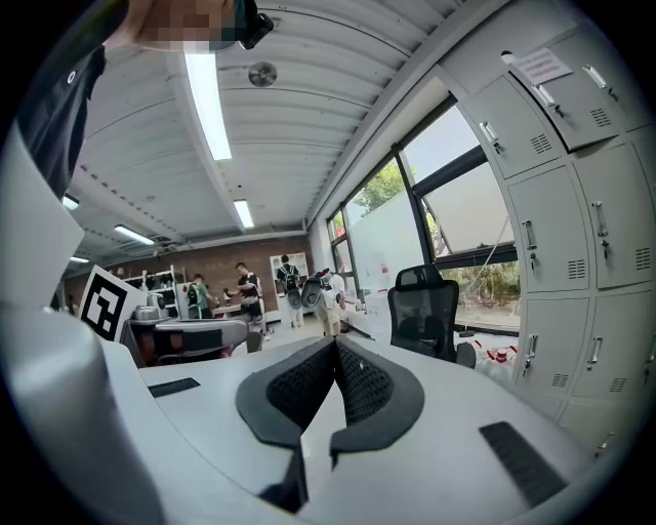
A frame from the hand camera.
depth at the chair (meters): 0.93
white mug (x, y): Not in view.
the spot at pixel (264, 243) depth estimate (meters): 4.20
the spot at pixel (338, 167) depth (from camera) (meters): 2.19
